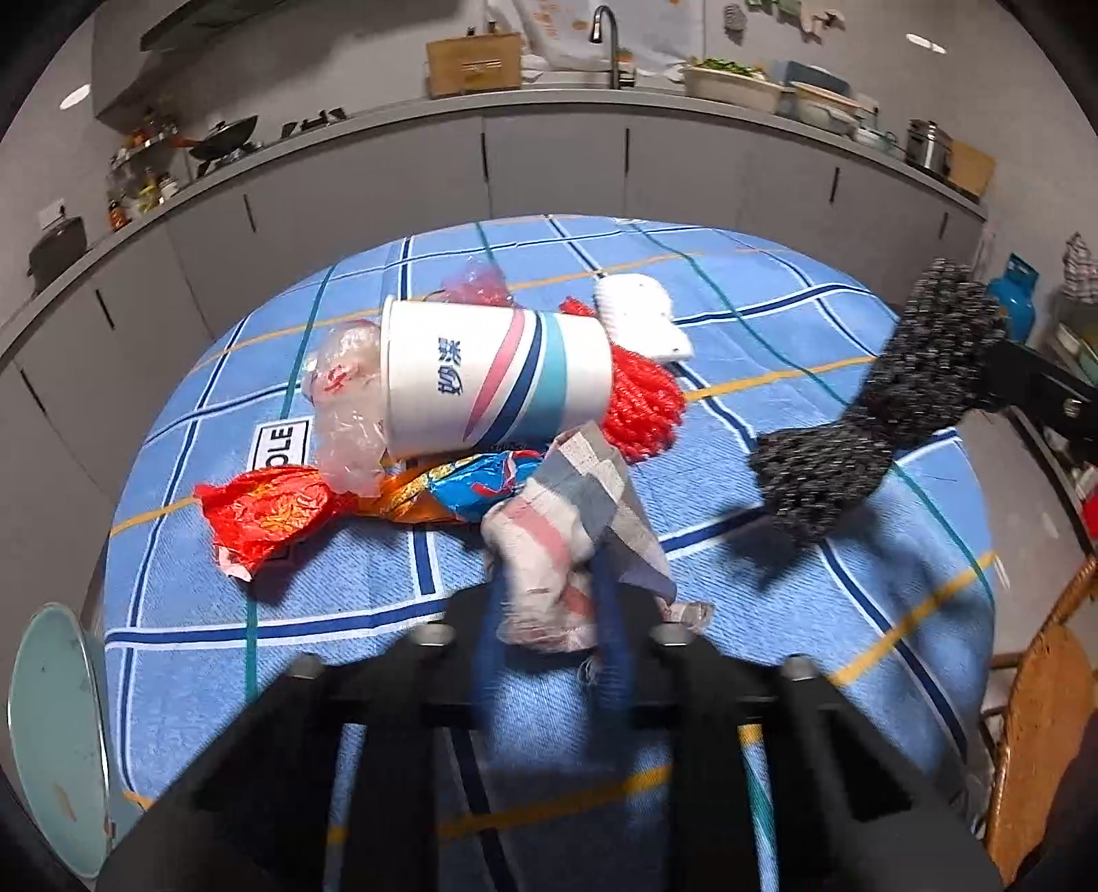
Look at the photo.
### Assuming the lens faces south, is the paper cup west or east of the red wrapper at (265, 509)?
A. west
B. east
A

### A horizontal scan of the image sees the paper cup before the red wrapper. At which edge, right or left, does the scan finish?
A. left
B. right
A

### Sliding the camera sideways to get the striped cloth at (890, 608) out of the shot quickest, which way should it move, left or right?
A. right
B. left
B

